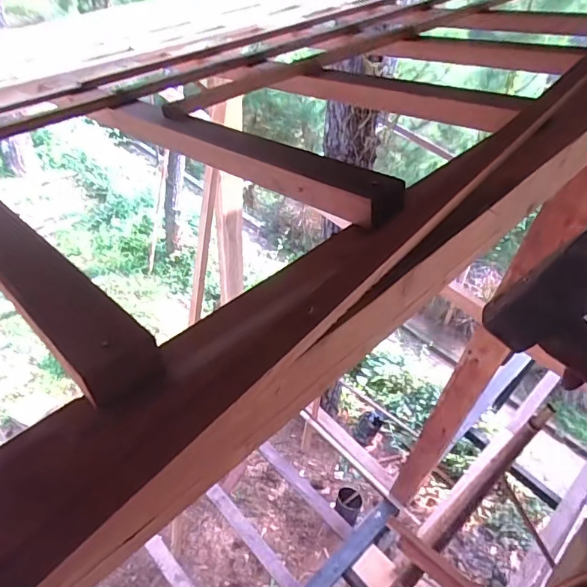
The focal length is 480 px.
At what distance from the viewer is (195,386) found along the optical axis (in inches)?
15.82

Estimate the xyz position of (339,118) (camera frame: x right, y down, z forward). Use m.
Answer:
(0.267, -1.012, 2.787)

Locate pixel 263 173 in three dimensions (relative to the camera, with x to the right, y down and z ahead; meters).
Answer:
(-0.045, -0.185, 0.740)

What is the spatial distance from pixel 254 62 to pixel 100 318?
1053 mm

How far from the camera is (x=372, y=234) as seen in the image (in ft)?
2.061

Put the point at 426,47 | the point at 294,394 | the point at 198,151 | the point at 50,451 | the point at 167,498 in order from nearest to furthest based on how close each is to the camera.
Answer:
the point at 50,451
the point at 167,498
the point at 294,394
the point at 198,151
the point at 426,47

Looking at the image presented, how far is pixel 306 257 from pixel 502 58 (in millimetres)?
961

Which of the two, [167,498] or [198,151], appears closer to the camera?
[167,498]

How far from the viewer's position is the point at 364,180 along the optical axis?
24.91 inches

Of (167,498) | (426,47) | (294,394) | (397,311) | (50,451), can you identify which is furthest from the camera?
(426,47)

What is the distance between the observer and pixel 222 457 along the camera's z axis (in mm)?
461

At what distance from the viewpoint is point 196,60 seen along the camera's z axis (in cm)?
140.5

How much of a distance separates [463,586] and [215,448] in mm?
1021

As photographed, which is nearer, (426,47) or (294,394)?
(294,394)

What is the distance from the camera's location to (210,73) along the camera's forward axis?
1244 mm

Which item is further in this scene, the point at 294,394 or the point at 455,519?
the point at 455,519

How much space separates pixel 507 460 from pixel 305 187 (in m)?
1.262

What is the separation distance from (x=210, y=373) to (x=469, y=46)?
1.187 metres

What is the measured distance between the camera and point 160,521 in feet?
1.386

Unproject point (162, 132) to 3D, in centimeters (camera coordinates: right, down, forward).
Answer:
(-24.5, -30.2, 90.2)

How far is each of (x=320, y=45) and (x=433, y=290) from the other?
1.113 m

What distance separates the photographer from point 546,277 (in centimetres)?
30.4

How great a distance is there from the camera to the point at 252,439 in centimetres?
48.1
